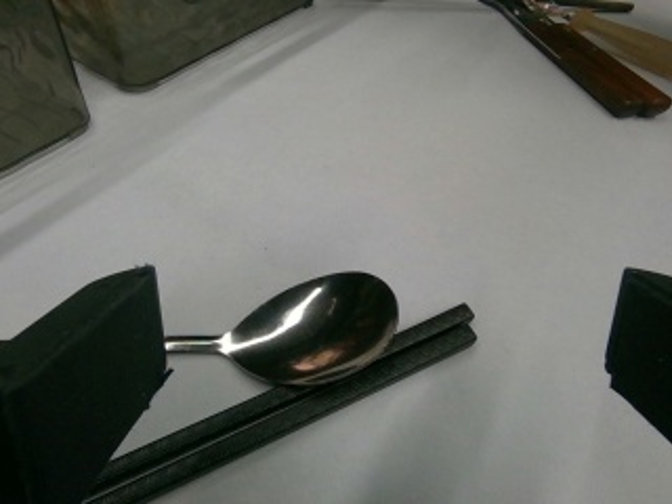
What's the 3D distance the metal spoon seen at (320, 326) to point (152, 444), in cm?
5.4 cm
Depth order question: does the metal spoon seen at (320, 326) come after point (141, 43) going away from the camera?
No
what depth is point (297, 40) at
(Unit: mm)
265 mm
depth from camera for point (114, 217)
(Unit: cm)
16.7 cm
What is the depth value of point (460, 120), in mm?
235 mm
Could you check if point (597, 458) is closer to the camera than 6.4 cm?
No
